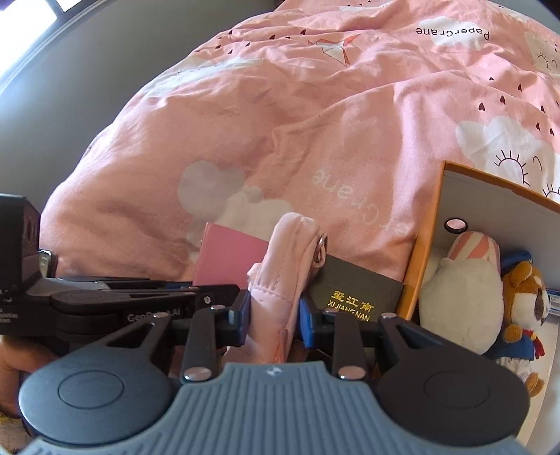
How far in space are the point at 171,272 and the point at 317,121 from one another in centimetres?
23.1

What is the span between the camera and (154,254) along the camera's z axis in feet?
0.74

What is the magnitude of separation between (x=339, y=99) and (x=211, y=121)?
0.557ft

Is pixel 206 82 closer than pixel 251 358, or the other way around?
pixel 251 358

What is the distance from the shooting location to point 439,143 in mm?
242

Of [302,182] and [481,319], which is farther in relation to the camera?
[302,182]

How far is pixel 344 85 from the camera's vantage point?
0.31 metres

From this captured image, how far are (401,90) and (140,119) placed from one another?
0.33m

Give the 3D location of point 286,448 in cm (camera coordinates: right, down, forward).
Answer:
(0.2, 3.6, 3.4)

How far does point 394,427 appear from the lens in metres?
0.04

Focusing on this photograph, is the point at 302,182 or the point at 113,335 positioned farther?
the point at 302,182

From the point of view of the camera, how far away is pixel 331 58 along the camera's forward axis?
0.35m

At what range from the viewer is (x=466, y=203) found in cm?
16.8

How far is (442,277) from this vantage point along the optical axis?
6.65 inches

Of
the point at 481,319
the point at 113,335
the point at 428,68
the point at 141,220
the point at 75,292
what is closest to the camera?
the point at 113,335

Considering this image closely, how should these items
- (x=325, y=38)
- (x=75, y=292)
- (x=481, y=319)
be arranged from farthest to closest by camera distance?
(x=325, y=38) → (x=481, y=319) → (x=75, y=292)

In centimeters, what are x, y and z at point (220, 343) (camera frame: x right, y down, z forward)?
(-2.1, 4.0, 9.1)

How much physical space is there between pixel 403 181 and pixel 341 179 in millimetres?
67

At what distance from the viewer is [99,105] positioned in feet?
3.00

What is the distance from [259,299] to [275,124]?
23.6 centimetres

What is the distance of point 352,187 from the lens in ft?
0.83

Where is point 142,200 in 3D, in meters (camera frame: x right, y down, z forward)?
(-0.124, -0.033, 0.221)

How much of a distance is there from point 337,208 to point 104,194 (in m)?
0.23
